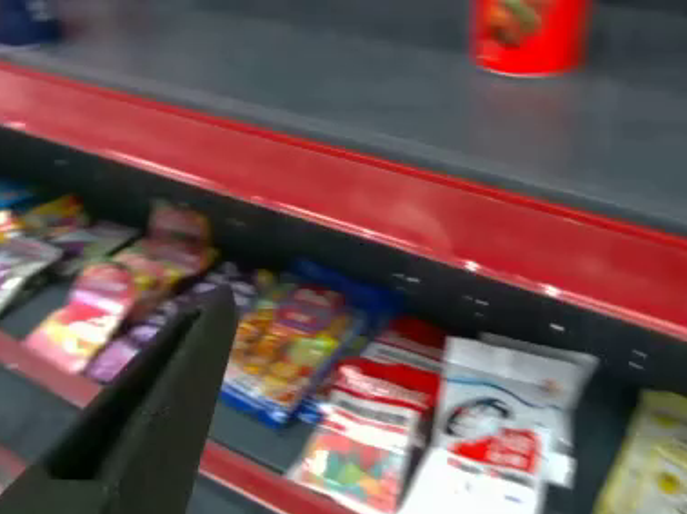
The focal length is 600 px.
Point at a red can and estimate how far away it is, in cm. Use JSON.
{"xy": [529, 29], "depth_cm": 34.6}
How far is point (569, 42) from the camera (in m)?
0.363
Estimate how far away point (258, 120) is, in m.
0.317
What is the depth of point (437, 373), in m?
0.694
